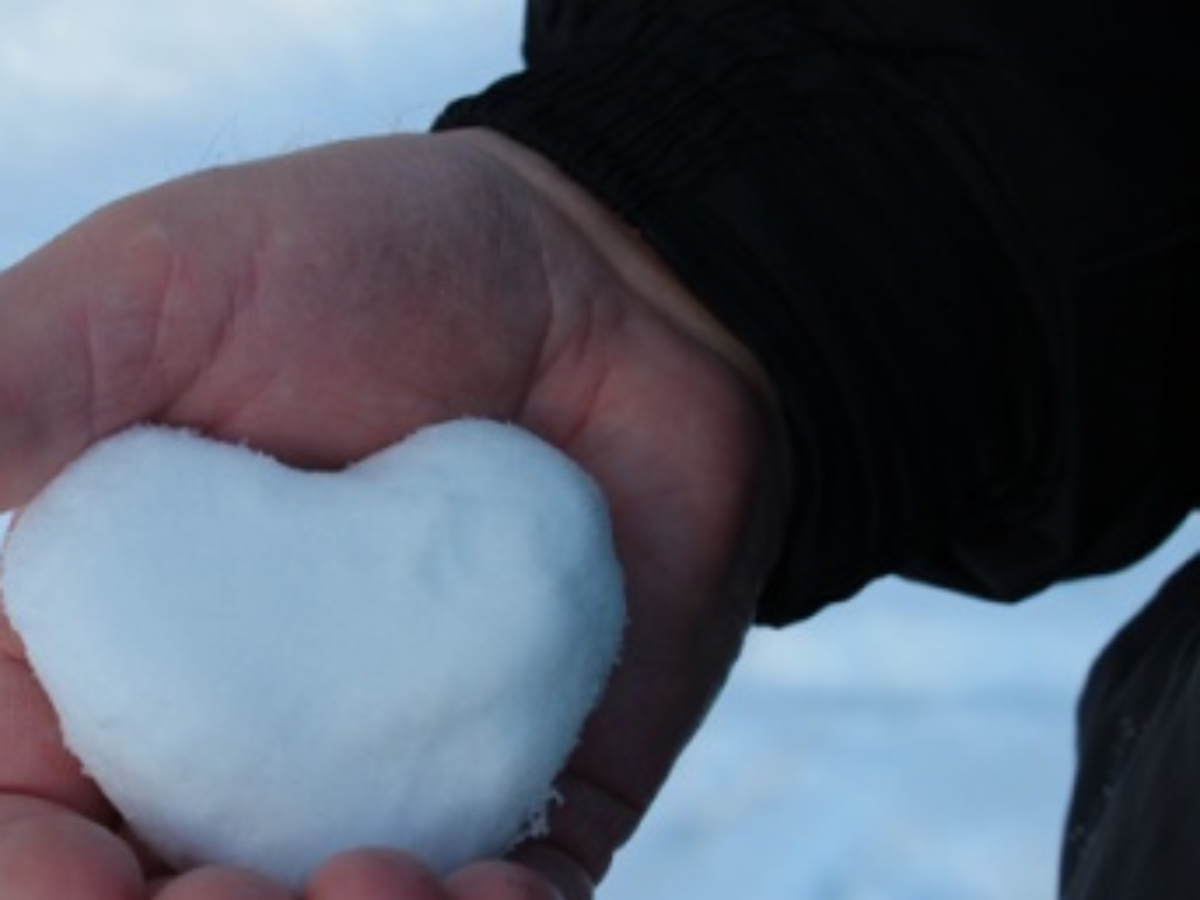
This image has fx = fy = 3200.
length (the heart-shaped snowball) = 7 cm.
